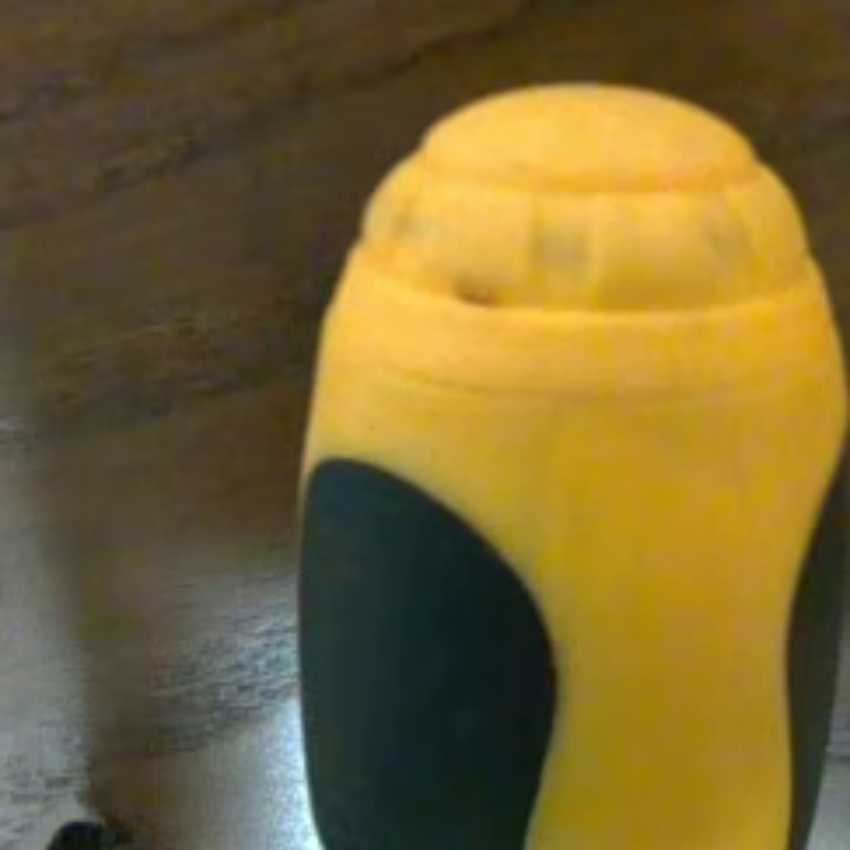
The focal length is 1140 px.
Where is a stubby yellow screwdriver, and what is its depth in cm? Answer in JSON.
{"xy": [578, 515], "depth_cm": 5.1}
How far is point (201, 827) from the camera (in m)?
0.091
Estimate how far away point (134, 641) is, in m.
0.084
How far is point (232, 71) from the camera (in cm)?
6.8
